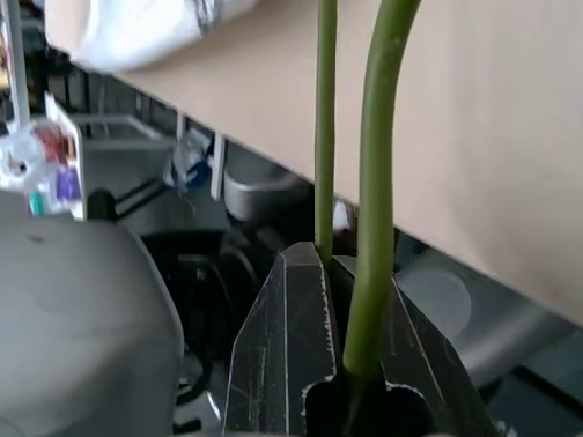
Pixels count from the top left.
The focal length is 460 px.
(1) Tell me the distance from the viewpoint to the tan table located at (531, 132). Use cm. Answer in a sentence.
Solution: The distance from the camera to the tan table located at (531, 132) is 9.9 centimetres.
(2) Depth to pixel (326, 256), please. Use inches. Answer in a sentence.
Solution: From the lens, pixel (326, 256) is about 3.6 inches away.
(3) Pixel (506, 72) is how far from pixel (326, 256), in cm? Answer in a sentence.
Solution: The 3D distance between pixel (326, 256) and pixel (506, 72) comes to 5.8 centimetres.
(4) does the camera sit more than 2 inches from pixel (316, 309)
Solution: Yep.
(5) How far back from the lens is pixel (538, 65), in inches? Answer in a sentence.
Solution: The distance from the camera to pixel (538, 65) is 3.8 inches.
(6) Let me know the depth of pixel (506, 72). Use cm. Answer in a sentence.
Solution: Pixel (506, 72) lies at roughly 10.2 centimetres from the camera.
